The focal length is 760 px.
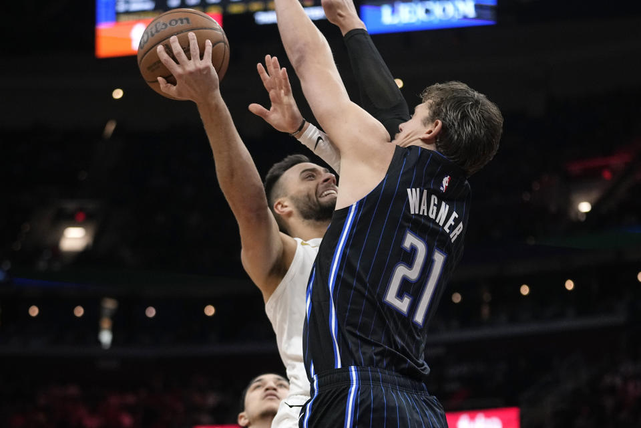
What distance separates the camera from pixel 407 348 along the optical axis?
93.7 inches

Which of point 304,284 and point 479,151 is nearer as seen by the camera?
point 479,151

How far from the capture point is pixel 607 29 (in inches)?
657

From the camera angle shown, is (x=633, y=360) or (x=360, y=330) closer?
(x=360, y=330)

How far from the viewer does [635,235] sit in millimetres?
15078

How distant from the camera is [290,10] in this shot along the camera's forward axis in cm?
272

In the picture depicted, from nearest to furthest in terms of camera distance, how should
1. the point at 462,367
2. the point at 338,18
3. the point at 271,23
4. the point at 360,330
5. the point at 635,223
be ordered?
the point at 360,330
the point at 338,18
the point at 271,23
the point at 635,223
the point at 462,367

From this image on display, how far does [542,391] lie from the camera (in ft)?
51.9

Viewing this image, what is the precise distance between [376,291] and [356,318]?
0.34 feet

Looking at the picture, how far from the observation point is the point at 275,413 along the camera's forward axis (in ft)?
15.6

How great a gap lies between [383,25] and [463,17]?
3.48 feet

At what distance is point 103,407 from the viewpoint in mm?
17438

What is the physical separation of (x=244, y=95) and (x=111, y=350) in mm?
6822

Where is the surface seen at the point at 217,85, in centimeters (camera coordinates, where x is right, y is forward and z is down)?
(-36, 267, -45)

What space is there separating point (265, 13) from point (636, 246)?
10.2m

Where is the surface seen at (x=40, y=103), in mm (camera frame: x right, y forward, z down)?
(-7044, 19078, -2762)

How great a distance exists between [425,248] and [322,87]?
2.06 ft

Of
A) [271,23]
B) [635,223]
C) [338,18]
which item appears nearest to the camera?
[338,18]

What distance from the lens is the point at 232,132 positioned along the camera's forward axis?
9.30 feet

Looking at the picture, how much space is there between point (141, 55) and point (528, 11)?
864cm

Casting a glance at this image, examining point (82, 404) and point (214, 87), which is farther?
point (82, 404)

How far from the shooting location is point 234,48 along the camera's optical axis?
12.6 metres

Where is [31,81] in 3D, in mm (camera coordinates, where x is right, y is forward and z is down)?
(-7125, 18719, -3270)
